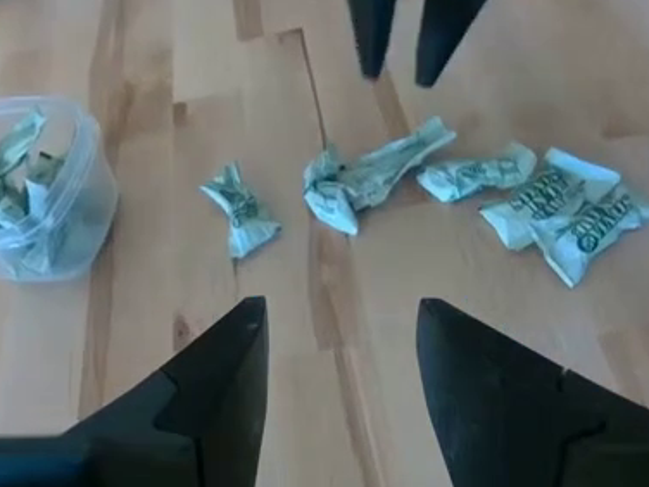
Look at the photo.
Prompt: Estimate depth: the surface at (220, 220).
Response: 28.5 cm

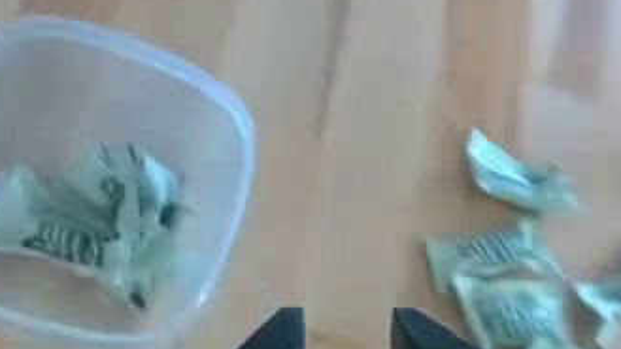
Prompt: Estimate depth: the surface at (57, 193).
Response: 20.1 cm

